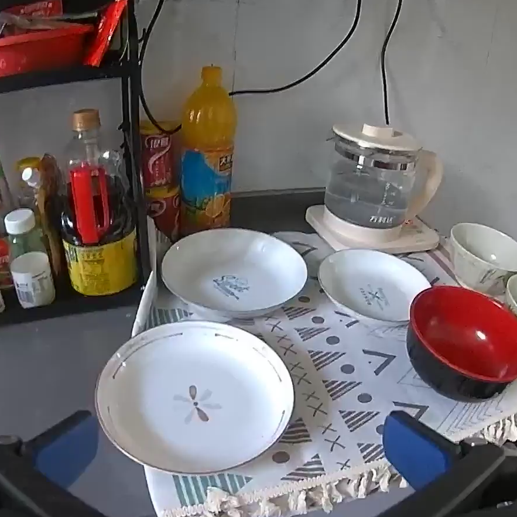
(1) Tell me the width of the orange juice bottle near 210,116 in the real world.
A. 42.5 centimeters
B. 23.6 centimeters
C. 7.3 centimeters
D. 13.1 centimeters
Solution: C.
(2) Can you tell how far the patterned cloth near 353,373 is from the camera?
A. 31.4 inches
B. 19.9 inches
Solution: B.
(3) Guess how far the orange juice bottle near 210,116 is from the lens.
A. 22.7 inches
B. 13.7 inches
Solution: A.
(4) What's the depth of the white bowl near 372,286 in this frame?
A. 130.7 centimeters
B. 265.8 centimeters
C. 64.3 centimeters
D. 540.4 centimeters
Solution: C.
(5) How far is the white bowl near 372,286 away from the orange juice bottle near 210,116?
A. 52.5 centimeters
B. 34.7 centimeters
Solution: B.
